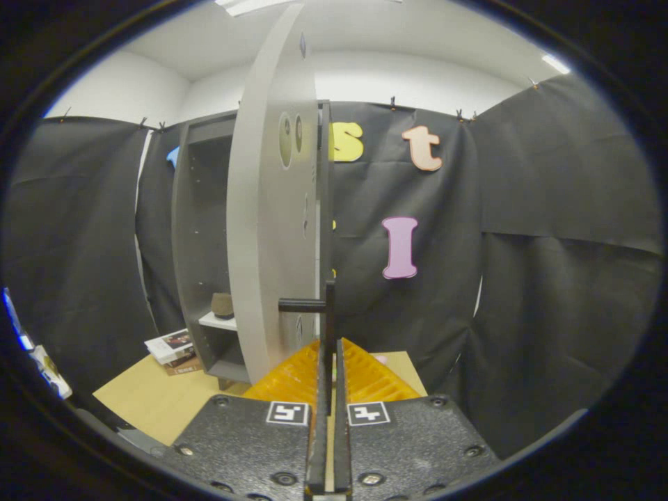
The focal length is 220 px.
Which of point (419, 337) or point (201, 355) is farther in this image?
point (419, 337)

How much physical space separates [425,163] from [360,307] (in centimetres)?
34.9

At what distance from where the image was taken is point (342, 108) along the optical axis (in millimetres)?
376

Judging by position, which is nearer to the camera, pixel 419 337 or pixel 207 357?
pixel 207 357

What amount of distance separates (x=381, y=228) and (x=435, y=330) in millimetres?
278

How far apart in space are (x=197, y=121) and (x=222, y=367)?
377 millimetres

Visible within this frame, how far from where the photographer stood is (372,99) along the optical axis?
0.369 meters

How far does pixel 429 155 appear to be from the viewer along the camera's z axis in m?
0.375

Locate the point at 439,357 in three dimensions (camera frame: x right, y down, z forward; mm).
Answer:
(250, 286, 426)

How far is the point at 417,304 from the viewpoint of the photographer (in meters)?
0.420

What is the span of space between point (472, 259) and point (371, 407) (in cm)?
43.0

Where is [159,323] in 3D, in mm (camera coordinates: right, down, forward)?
(-490, 236, 452)

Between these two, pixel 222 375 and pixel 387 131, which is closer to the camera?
pixel 222 375

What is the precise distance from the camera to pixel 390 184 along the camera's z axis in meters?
0.395

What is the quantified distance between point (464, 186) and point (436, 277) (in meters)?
0.219

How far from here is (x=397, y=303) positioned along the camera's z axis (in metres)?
0.423

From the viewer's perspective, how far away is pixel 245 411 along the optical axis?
53 millimetres

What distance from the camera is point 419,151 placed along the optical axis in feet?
1.235

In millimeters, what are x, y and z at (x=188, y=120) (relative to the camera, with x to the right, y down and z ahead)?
(-387, -407, 398)

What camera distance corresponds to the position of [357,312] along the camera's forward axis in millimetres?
433

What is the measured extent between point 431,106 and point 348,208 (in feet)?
1.119
